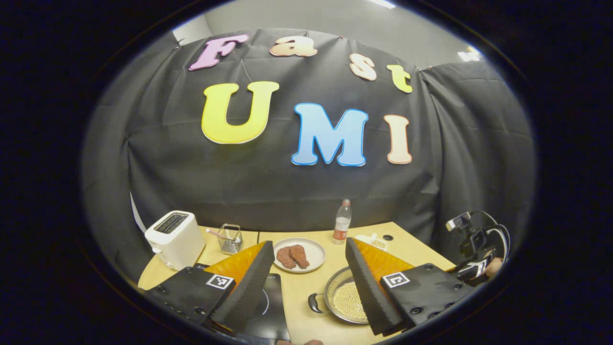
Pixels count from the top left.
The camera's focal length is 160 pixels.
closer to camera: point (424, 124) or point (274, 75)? point (274, 75)
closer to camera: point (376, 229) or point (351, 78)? point (351, 78)
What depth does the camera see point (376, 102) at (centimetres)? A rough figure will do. 62
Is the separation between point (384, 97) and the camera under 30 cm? Nope
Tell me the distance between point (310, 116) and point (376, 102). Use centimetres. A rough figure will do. 36
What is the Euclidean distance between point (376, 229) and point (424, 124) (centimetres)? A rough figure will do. 77
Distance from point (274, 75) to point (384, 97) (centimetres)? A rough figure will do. 56
